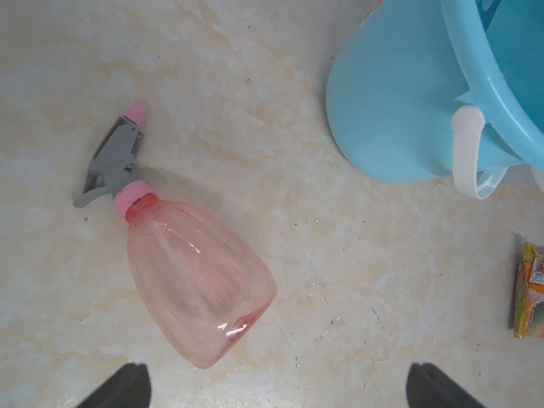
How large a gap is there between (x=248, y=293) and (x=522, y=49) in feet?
1.066

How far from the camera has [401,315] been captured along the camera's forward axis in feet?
1.129

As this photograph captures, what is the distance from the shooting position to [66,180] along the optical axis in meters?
0.227

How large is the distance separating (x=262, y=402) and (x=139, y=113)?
27.3 cm

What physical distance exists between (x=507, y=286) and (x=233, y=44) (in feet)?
1.618

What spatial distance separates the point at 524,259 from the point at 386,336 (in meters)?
0.268

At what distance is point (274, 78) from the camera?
309 millimetres

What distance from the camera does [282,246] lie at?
0.293m

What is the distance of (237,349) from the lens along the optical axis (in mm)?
265

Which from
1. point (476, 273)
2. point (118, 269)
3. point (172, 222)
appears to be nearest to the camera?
point (172, 222)

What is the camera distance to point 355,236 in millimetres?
329

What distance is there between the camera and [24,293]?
209 millimetres

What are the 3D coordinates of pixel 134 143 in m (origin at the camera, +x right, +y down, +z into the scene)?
(-0.115, -0.046, 0.234)

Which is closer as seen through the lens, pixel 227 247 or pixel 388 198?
pixel 227 247

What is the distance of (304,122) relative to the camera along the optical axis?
317 millimetres

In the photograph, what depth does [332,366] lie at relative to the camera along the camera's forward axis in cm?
30.1

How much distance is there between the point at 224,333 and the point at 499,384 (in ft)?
1.451

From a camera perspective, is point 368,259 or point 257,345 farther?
point 368,259

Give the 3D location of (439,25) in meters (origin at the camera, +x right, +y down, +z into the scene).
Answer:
(0.101, -0.100, 0.173)

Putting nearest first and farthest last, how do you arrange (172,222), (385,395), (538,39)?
(172,222), (538,39), (385,395)

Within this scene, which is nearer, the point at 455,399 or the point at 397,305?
the point at 455,399

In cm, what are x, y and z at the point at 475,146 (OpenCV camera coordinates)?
(12.3, -3.2, 17.4)

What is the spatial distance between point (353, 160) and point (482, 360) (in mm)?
329
